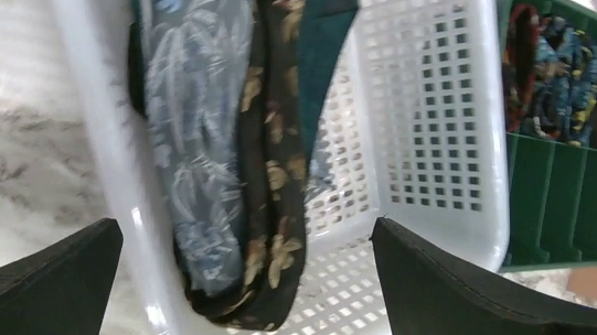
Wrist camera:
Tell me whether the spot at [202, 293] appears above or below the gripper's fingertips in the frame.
below
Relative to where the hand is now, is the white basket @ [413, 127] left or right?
right
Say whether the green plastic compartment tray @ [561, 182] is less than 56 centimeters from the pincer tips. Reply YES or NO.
YES
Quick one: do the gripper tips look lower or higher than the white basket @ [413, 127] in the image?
lower
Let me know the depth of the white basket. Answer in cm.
34.5
